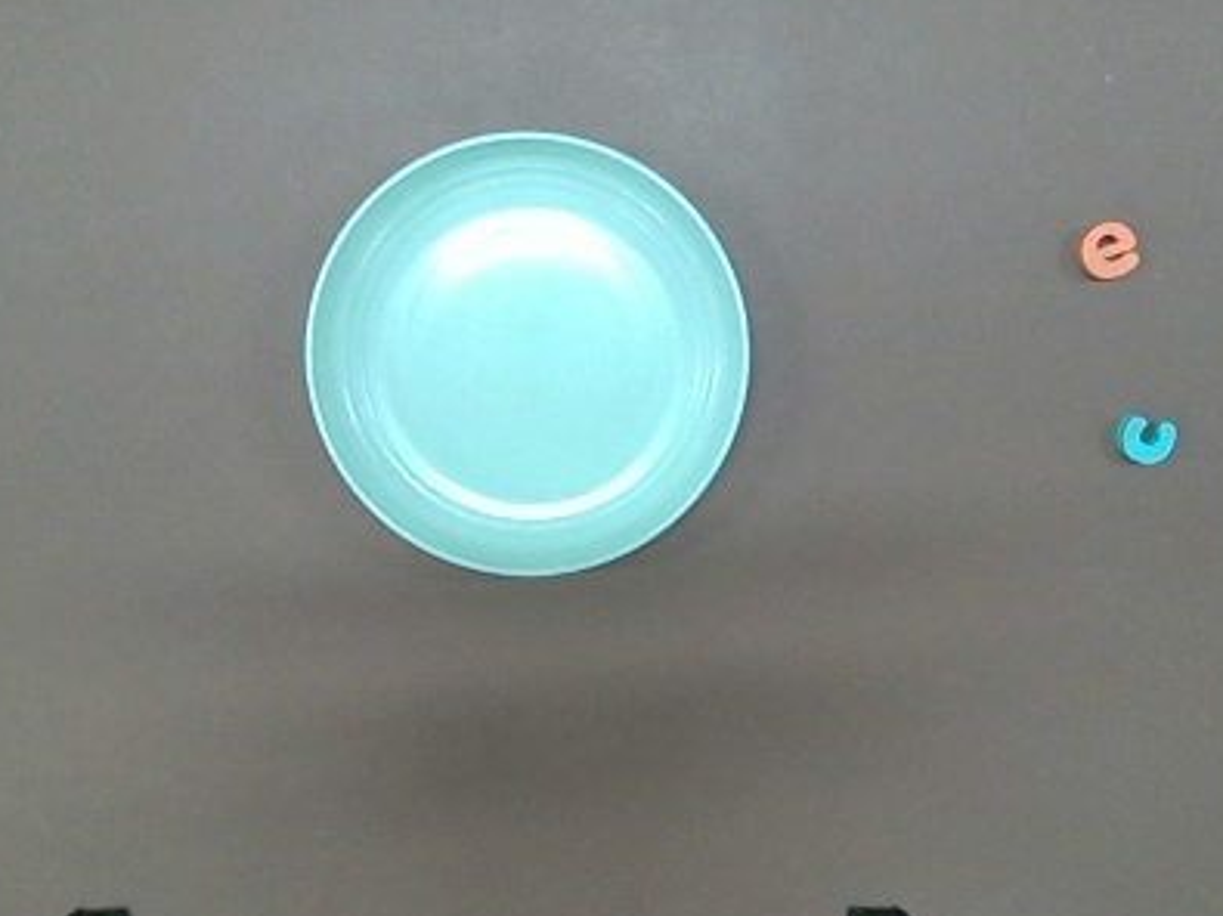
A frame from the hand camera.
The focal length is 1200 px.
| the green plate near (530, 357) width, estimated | 0.197 m |
